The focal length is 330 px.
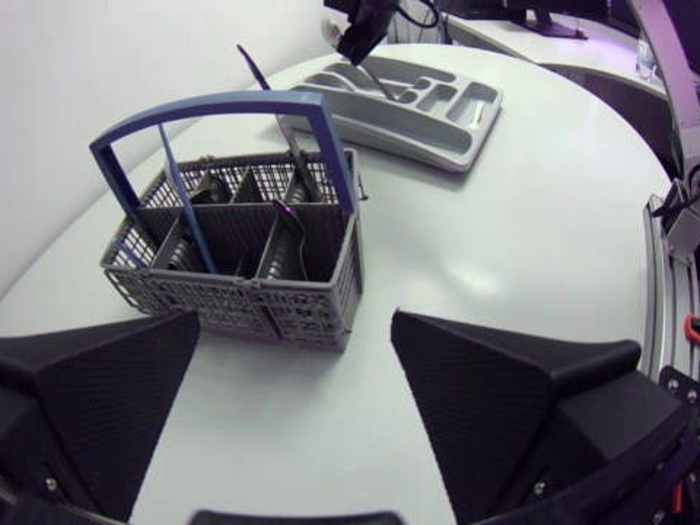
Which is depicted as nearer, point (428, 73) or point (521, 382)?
point (521, 382)

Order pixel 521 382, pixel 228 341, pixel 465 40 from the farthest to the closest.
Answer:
pixel 465 40
pixel 228 341
pixel 521 382

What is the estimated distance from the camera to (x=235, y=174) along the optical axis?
32.3 centimetres

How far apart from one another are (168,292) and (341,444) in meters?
0.194

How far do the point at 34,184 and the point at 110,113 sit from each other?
0.689 ft

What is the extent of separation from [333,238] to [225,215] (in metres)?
0.096

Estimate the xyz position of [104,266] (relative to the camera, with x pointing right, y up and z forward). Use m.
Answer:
(-0.215, -0.007, 0.233)

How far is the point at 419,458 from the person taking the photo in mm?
236

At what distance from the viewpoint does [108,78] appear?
0.432 meters

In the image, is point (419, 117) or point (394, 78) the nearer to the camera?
point (419, 117)

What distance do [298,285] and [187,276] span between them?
0.282 ft

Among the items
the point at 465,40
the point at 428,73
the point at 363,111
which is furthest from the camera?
the point at 465,40

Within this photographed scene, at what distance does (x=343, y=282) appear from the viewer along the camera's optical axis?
0.772 feet

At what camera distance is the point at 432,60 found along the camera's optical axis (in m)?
0.717

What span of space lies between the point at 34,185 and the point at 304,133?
0.527m

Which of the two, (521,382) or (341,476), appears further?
(341,476)

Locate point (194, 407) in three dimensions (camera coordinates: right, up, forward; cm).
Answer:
(-14.3, -14.4, 27.2)

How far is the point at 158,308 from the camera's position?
0.922ft

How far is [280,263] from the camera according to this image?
0.256m

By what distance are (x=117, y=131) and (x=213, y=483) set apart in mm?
309

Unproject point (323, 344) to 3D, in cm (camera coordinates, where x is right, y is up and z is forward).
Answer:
(-2.2, -7.3, 28.6)

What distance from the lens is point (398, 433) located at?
0.251m

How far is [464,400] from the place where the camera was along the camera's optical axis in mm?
73
